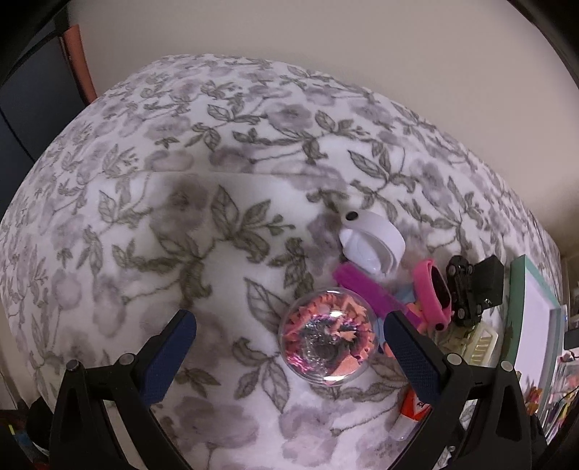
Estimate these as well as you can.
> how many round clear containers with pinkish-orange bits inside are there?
just one
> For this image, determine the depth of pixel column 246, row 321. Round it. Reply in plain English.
Looks like 6 inches.
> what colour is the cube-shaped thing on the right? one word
black
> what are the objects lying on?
They're on a white floral-patterned cloth spread over a rounded surface.
